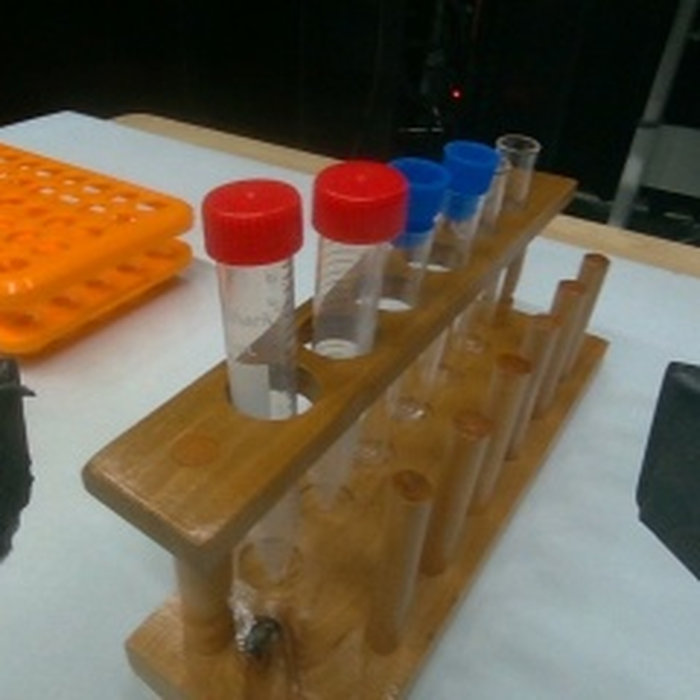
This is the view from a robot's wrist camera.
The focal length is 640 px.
Query: Camera-to-wooden tube rack located at (x=202, y=468) range? Give it in inches. Number only.
Result: 5.2
Query: Pick the nearer of the red cap located at (x=252, y=208) and the orange perforated rack located at (x=7, y=237).
Result: red cap
Query: If you measured straight from the red cap located at (x=252, y=208) to the orange perforated rack located at (x=7, y=237) with a ruler, what would you get? Give it in inches. Number only.
Result: 9.2
Query: Teleop here, how wide is the red cap located at (x=252, y=208) so I can set the jaws? Give it in inches. Number only.
Result: 0.7
